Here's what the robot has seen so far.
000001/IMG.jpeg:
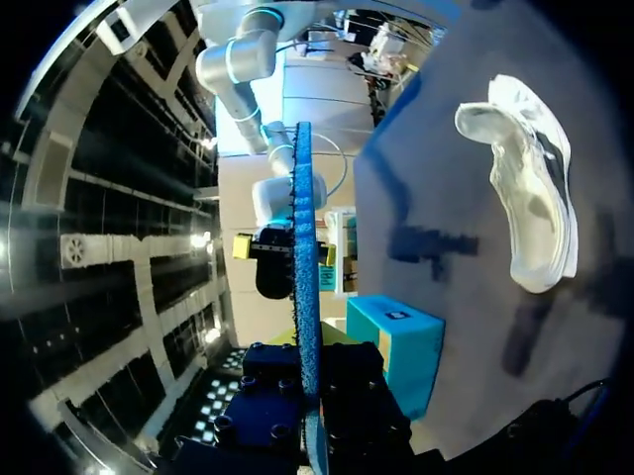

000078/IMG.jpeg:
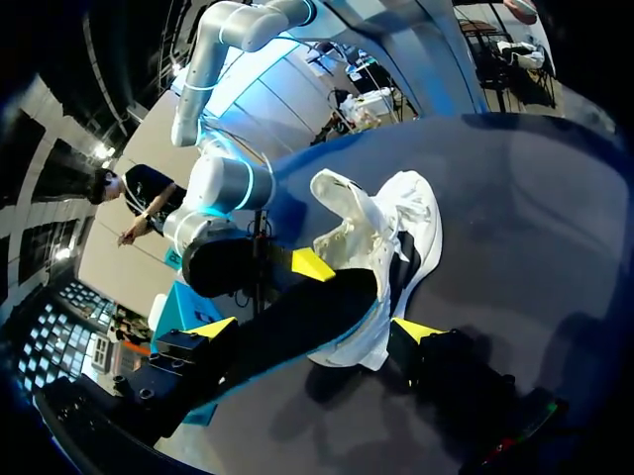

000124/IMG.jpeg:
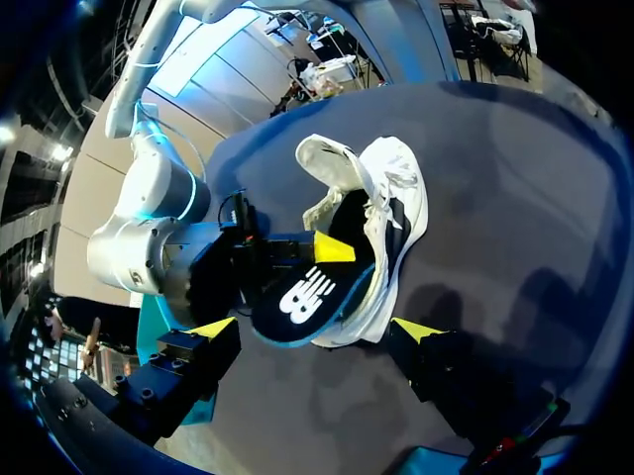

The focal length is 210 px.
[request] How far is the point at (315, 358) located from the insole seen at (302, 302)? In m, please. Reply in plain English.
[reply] The distance from the point at (315, 358) to the insole seen at (302, 302) is 0.19 m.
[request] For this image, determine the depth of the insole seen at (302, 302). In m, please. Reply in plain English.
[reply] From the look of it, the insole seen at (302, 302) is 0.14 m from the camera.
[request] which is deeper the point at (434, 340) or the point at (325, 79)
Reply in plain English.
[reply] In terms of distance to the camera, between the point at (434, 340) and the point at (325, 79) the larger belongs to the point at (325, 79).
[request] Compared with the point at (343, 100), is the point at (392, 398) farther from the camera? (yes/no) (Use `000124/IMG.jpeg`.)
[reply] No
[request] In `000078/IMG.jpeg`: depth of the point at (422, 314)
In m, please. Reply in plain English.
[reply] The image puts the point at (422, 314) at a depth of 0.22 m.
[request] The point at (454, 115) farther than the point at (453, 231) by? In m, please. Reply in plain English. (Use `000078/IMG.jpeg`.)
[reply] Along the optical axis, the point at (454, 115) is offset behind the point at (453, 231) by 0.08 m.
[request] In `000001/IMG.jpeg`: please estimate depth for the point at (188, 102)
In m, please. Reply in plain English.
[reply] The image puts the point at (188, 102) at a depth of 4.20 m.
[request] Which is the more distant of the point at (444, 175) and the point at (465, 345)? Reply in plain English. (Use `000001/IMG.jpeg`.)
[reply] Of the point at (444, 175) and the point at (465, 345), the more distant from the viewpoint is the point at (444, 175).
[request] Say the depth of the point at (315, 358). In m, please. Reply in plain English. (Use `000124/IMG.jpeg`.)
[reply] The range from the camera to the point at (315, 358) is 0.28 m.
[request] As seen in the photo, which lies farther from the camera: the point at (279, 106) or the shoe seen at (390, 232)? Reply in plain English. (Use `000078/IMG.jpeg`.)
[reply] Of the point at (279, 106) and the shoe seen at (390, 232), the one with the larger depth is the point at (279, 106).
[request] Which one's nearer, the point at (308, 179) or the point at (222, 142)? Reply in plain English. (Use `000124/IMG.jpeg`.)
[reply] Depth-wise, of the point at (308, 179) and the point at (222, 142), the nearer is the point at (308, 179).
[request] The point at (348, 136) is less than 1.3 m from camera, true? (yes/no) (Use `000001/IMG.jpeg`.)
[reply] No
